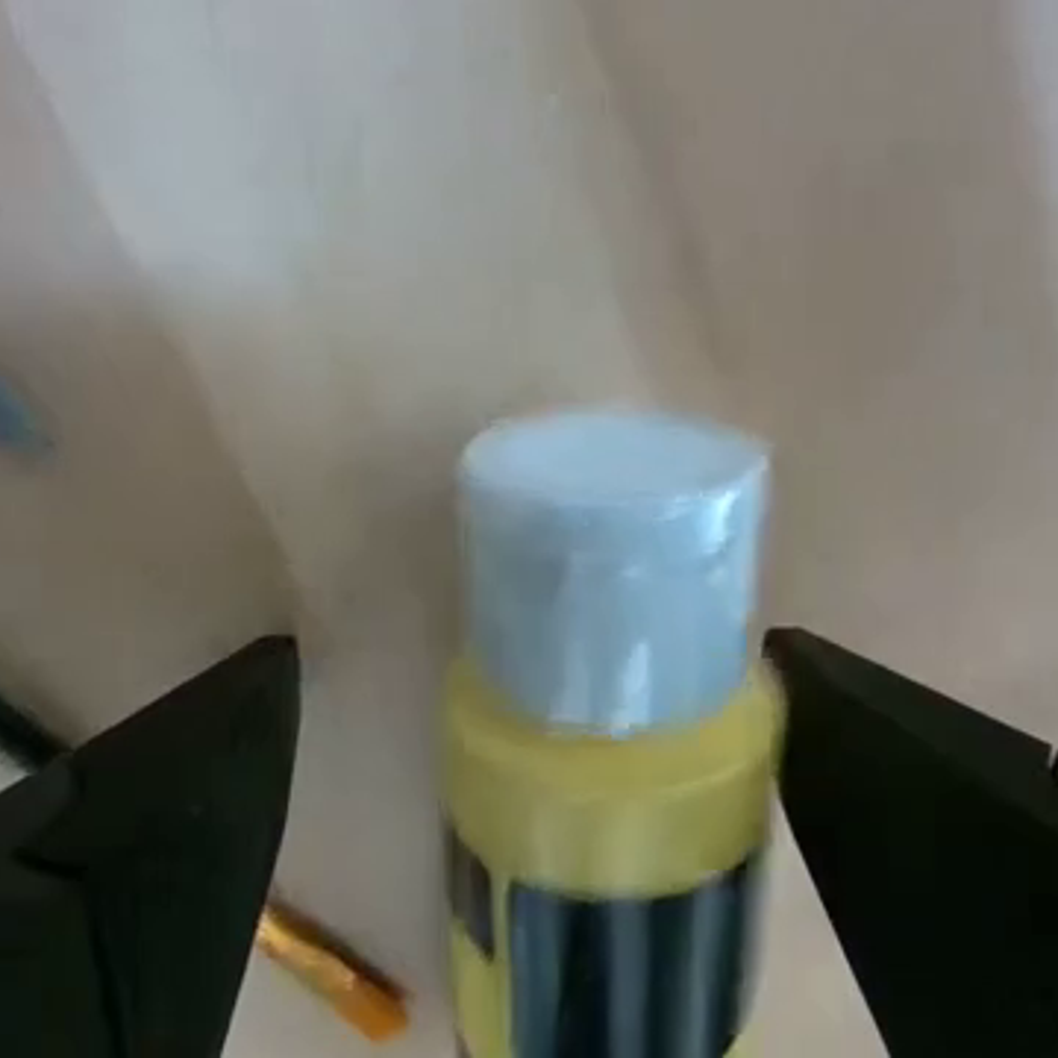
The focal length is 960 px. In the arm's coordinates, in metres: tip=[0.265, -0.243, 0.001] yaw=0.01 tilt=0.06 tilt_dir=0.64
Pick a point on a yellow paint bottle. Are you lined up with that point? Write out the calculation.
Yellow paint bottle: at (612, 747)
Where the gripper would land: (552, 683)
Error right in the picture ~ 0.004 m
Error up in the picture ~ 0.003 m
Picture right, in the arm's axes = (cos(yaw), sin(yaw)) = (cos(0.01), sin(0.01)) = (1.000, 0.010)
Picture up, in the arm's axes = (-sin(yaw), cos(yaw)) = (-0.010, 1.000)
Move = error right * picture right + error up * picture up = 0.004 * (1.000, 0.010) + 0.003 * (-0.010, 1.000) = (0.004, 0.003) m
Goal = tip + move = (0.265, -0.243) + (0.004, 0.003) = (0.269, -0.240) m
Length of the move = sqrt(0.004**2 + 0.003**2) = 0.005 m
Lined up (within 0.02 m)? 0.005 < 0.02, so yes
